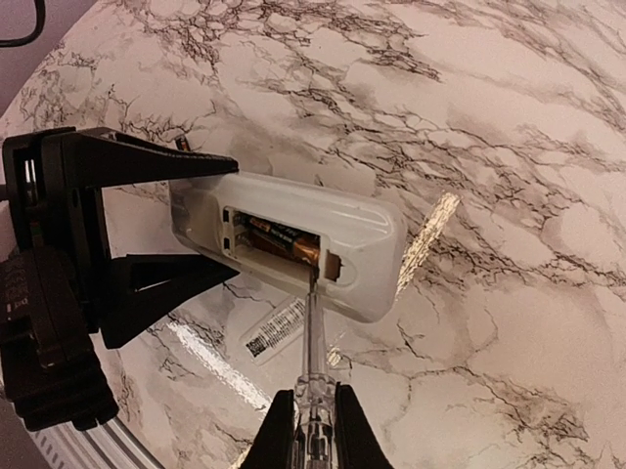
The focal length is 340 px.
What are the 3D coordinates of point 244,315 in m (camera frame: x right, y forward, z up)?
(-0.042, 0.224, -0.057)

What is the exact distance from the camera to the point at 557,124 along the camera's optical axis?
217mm

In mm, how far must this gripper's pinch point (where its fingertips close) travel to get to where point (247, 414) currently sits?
140

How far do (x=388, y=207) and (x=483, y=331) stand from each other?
14.0 cm

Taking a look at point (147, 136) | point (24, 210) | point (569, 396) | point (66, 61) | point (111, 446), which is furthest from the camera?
point (66, 61)

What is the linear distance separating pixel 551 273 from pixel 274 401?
0.213 metres

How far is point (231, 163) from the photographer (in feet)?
0.498

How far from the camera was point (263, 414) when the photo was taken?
0.204 metres

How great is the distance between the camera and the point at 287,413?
0.076m

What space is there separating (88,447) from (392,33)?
1.527 ft

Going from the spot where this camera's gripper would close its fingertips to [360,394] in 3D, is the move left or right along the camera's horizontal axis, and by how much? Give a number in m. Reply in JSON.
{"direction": "right", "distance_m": 0.033}

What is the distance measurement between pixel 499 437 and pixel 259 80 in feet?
1.101

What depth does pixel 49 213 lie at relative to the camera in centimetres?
10.4

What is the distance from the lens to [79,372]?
0.055 metres

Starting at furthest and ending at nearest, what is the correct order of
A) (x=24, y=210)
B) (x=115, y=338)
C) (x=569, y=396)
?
1. (x=569, y=396)
2. (x=115, y=338)
3. (x=24, y=210)

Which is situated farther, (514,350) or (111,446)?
(111,446)

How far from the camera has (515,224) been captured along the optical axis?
20.6 cm

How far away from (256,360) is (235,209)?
0.119m

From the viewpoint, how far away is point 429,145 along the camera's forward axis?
9.12 inches

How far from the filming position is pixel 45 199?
0.341 feet

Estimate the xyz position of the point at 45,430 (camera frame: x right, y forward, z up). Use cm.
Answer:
(-26.0, 22.5, -19.8)

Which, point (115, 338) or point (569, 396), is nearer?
point (115, 338)

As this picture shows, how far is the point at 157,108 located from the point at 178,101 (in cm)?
2.3

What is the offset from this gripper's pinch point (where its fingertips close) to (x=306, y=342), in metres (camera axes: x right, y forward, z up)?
(-0.002, 0.012, 0.015)

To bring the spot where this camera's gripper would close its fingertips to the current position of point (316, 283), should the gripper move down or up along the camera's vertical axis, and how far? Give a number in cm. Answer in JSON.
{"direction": "up", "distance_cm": 3.1}

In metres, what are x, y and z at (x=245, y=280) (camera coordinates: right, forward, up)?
(-0.042, 0.230, -0.034)

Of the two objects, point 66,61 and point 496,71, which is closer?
point 496,71
